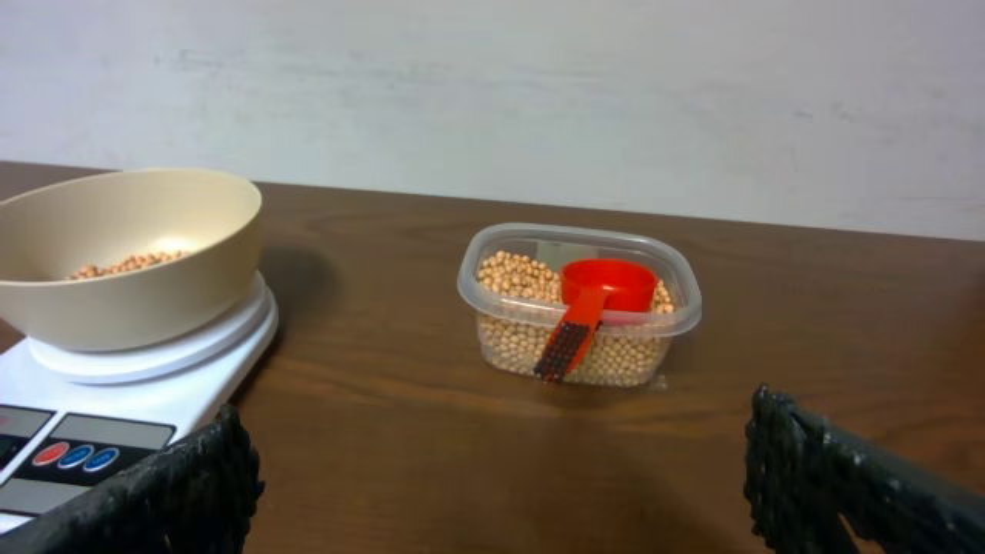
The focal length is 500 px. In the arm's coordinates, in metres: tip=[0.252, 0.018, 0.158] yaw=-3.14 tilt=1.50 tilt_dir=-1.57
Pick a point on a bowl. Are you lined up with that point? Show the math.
Bowl: pixel (90, 220)
Where the gripper would land if lowered vertically: below the picture
Gap right in the picture ≈ -0.289 m
Gap up in the picture ≈ 0.266 m
Picture right, in the arm's axes = (cos(yaw), sin(yaw)) = (cos(-3.14), sin(-3.14)) = (-1.000, -0.002)
Picture up, in the arm's axes = (-sin(yaw), cos(yaw)) = (0.002, -1.000)
Move = gap right × picture right + gap up × picture up = -0.289 × (-1.000, -0.002) + 0.266 × (0.002, -1.000) = (0.290, -0.265) m
Target = tip + move = (0.252, 0.018) + (0.290, -0.265) = (0.542, -0.247) m
Distance to move = √(0.290² + (-0.265)²) = 0.393 m
Lined up (within 0.02 m)? 0.393 ≥ 0.02, so no
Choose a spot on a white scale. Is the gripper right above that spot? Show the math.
White scale: pixel (100, 407)
Where the gripper would land if lowered vertically: below the picture
Gap right in the picture ≈ -0.218 m
Gap up in the picture ≈ 0.144 m
Picture right, in the arm's axes = (cos(yaw), sin(yaw)) = (cos(-3.14), sin(-3.14)) = (-1.000, -0.002)
Picture up, in the arm's axes = (-sin(yaw), cos(yaw)) = (0.002, -1.000)
Move = gap right × picture right + gap up × picture up = -0.218 × (-1.000, -0.002) + 0.144 × (0.002, -1.000) = (0.218, -0.144) m
Target = tip + move = (0.252, 0.018) + (0.218, -0.144) = (0.470, -0.126) m
Distance to move = √(0.218² + (-0.144)²) = 0.261 m
Lined up (within 0.02 m)? 0.261 ≥ 0.02, so no
